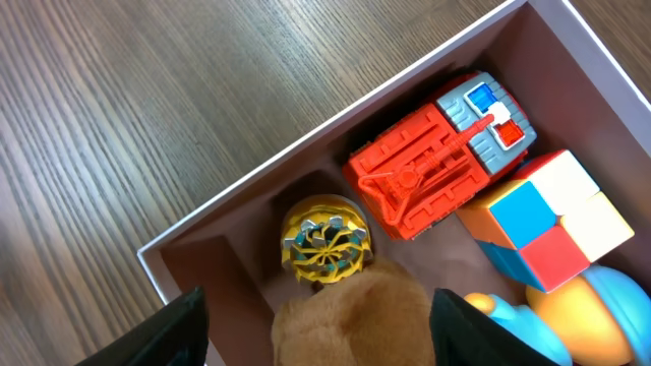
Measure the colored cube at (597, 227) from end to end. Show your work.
Real size ≈ 2.4 cm
Opposite edges: (580, 205), (613, 248)
Apparent size = √((613 − 580)² + (248 − 205)²) = 54 px
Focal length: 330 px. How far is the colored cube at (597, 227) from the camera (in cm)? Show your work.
Depth = focal length × real size / apparent size = 330 × 2.4 / 54 = 14.7 cm
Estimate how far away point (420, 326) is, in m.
0.14
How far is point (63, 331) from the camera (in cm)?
22.2
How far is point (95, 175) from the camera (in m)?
0.23
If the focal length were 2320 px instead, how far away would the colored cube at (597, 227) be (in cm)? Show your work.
Depth = focal length × real size / apparent size = 2320 × 2.4 / 54 = 103.1 cm
